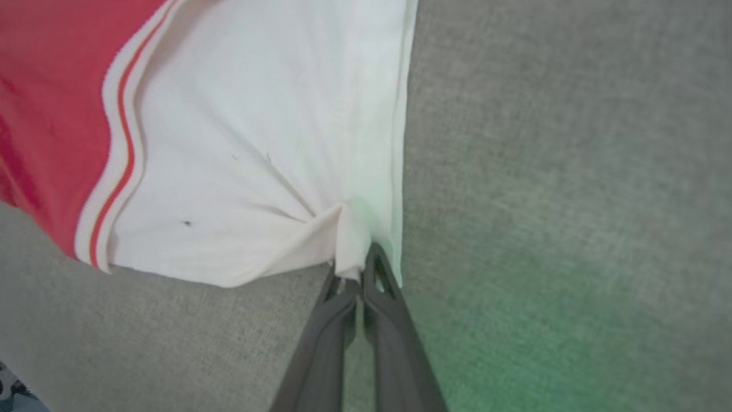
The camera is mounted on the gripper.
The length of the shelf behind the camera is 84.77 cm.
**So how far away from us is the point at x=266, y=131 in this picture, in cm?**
9.8 cm

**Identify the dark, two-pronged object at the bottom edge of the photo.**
It is a gripper with two jaws.

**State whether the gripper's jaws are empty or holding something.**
Holding something

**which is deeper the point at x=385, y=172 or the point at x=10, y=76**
the point at x=10, y=76

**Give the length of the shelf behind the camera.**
The shelf behind the camera is 84.77 cm long.

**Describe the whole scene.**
A dark gripper is pinching the edge of a white piece of fabric lying on a grey surface. A red section of cloth with a white border and a red stripe is at the upper left. A greenish tint shows on the lower right of the surface.

